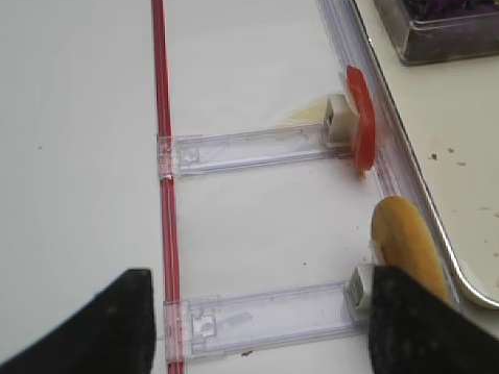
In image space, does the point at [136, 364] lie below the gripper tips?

Yes.

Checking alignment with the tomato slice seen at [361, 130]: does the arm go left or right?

Looks like right.

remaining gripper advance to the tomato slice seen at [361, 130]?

Estimated 24.4 cm.

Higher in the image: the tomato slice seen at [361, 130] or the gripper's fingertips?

In the image, the tomato slice seen at [361, 130] appears higher than the gripper's fingertips.

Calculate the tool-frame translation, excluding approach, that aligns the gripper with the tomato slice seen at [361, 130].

Move 7.3 cm to the right and 2.5 cm down.

